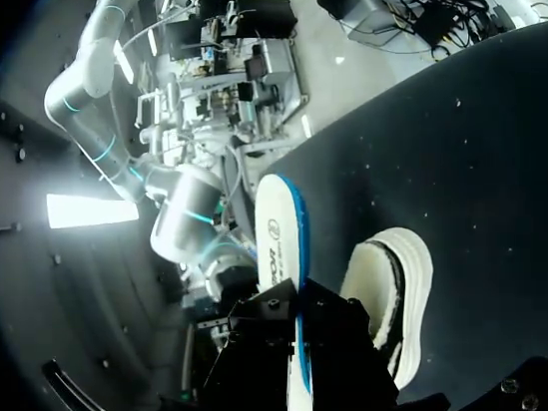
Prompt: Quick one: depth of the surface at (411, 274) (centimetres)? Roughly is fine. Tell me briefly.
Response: Looking through the camera, the surface at (411, 274) is about 15 centimetres away.

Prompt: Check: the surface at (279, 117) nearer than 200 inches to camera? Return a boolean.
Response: true

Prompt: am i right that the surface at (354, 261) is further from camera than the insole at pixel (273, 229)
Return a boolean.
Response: true

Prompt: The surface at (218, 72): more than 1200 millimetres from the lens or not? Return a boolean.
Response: true

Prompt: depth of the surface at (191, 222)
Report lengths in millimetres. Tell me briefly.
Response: From the viewpoint of this photo, the surface at (191, 222) is 339 millimetres away.

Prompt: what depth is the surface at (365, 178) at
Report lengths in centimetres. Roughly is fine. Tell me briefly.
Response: The depth of the surface at (365, 178) is 22 centimetres.

